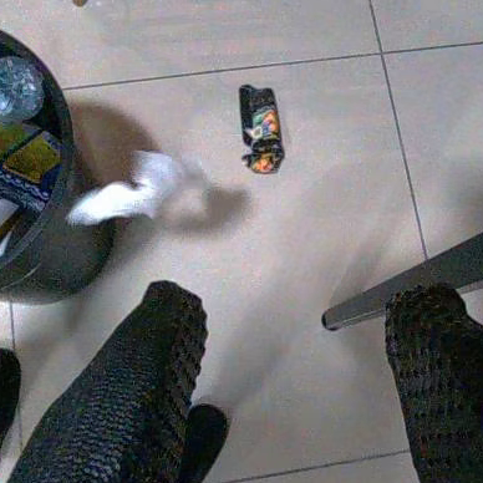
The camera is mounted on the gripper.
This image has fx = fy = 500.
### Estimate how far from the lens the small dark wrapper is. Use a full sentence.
As far as I can tell, the small dark wrapper is 0.673 meters from the camera.

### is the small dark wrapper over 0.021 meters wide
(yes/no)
yes

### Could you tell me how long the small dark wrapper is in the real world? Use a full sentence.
Based on the photo, the length of the small dark wrapper is estimated at 0.119 meters.

